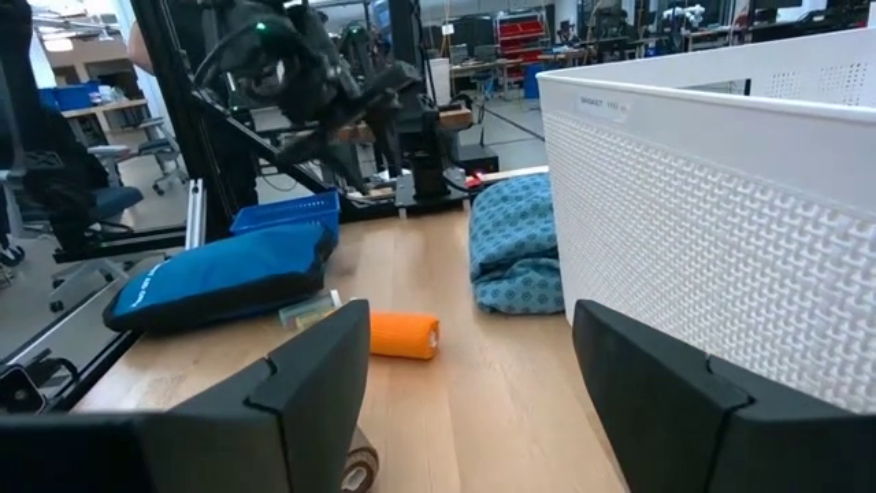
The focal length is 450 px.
<question>Is the blue pouch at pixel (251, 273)'s pixel column index in the image lower than the orange roll at pixel (405, 333)'s?</question>
<answer>yes</answer>
<question>Would the centre of the photo get closer to the blue pouch if the blue pouch were nudged slightly leftward?</question>
<answer>no</answer>
<question>If y coordinates were measured upward from the bottom edge of the photo, which of the brown textured roll at pixel (363, 463) or the orange roll at pixel (405, 333) would have the smaller y?</question>
<answer>the brown textured roll</answer>
<question>If a scanner read this picture from top to bottom, which of the brown textured roll at pixel (363, 463) or the blue pouch would get scanned last?</question>
<answer>the brown textured roll</answer>
<question>If someone denied that the blue pouch is nearer the camera than the brown textured roll at pixel (363, 463), would they be wrong or right?</question>
<answer>right</answer>
<question>Making a collage where they overlap and the real depth order is kept, which of the blue pouch or the brown textured roll at pixel (363, 463) goes in front?</question>
<answer>the brown textured roll</answer>
